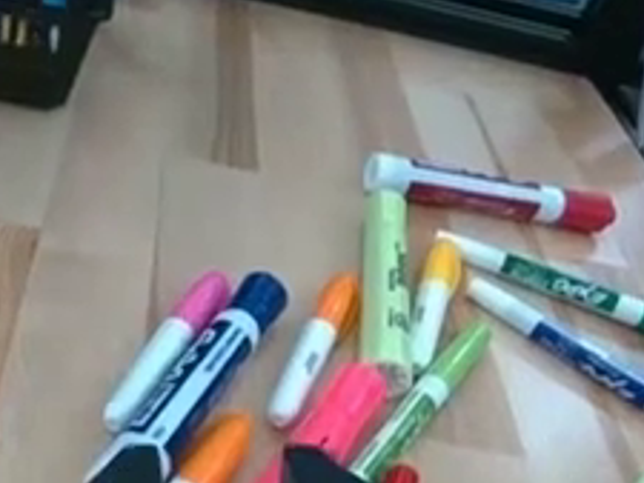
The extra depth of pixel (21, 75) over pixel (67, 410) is 12.1cm.
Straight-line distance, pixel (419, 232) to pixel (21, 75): 18.6cm.
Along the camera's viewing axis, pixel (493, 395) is 34.6cm out.
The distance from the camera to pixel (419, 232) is 42.4cm.
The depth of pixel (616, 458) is 33.9cm.
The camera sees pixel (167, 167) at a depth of 40.6cm.
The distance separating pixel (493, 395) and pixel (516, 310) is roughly 5.0cm.
